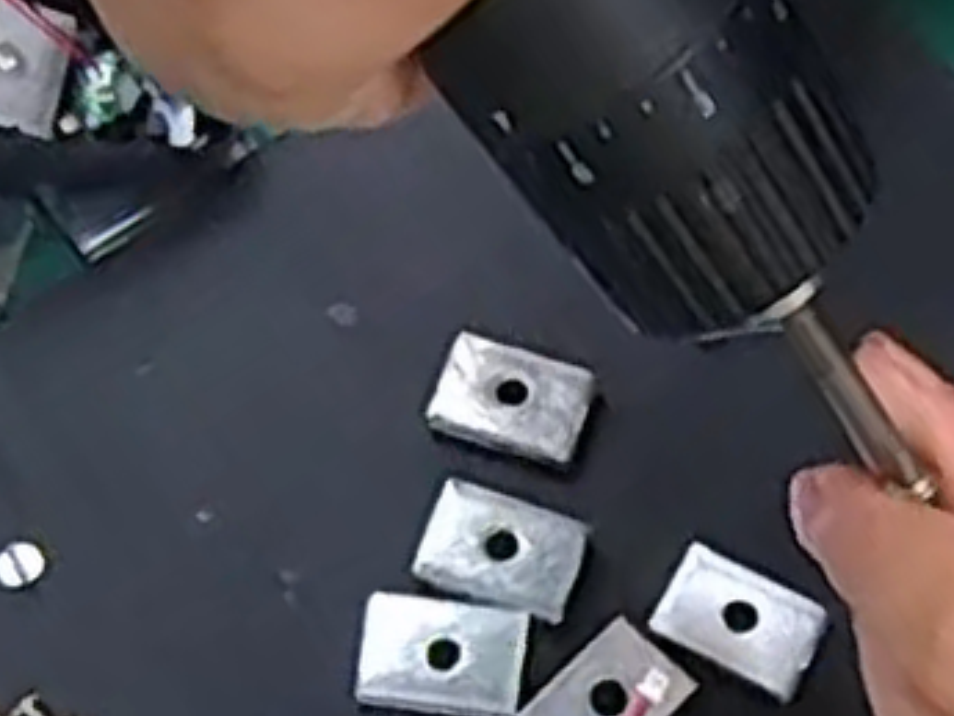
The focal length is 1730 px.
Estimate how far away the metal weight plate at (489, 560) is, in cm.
31.0
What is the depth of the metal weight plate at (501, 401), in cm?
32.2
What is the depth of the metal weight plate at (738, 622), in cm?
30.3
